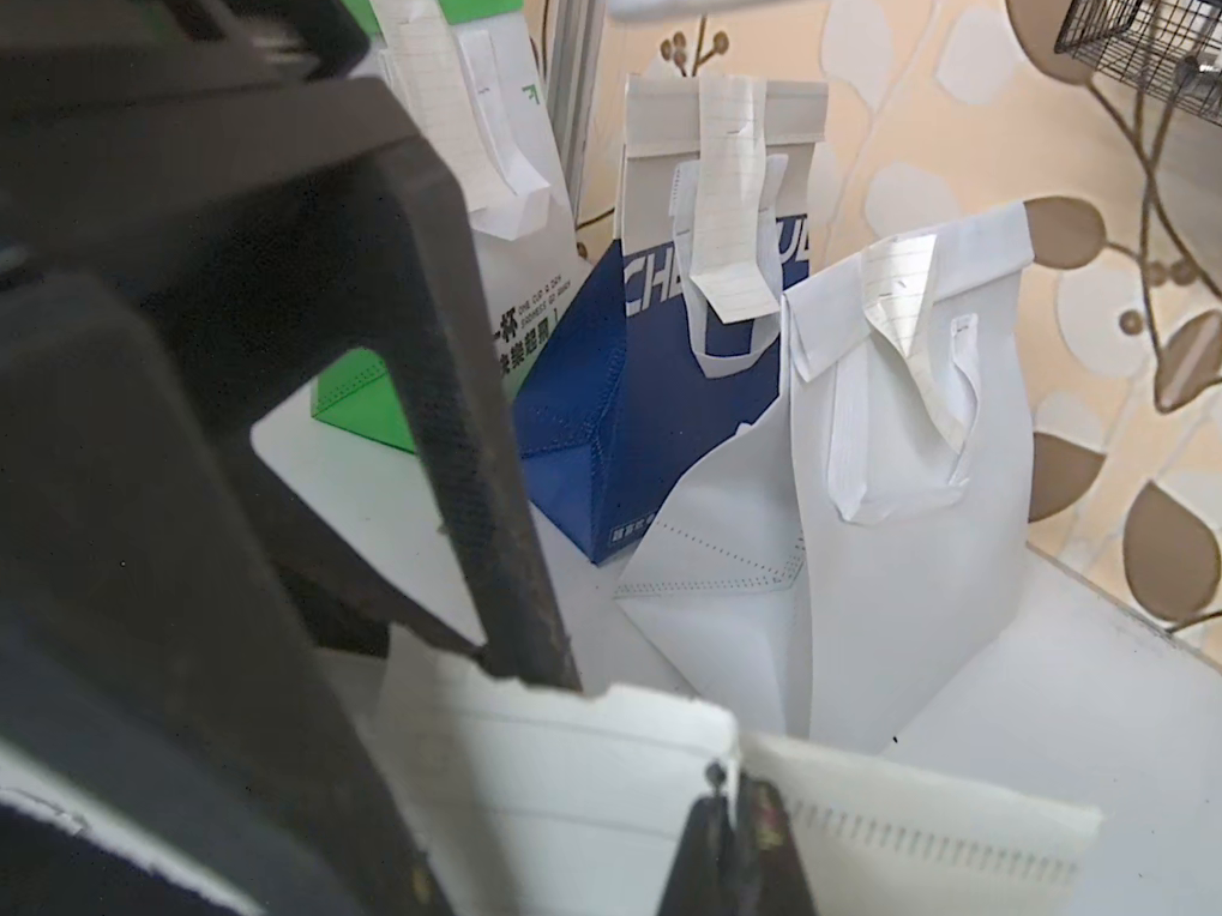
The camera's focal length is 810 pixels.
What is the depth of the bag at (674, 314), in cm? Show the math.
True size ~ 28.5 cm
Endpoints: (587, 557), (759, 80)
Size in pixels = sqrt((759 - 587)**2 + (557 - 80)**2) = 507 px
Depth = focal length * true size / size in pixels = 810 * 28.5 / 507 = 45.5 cm
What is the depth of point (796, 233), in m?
0.536
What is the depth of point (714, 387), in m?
0.519
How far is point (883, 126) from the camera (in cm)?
64.5
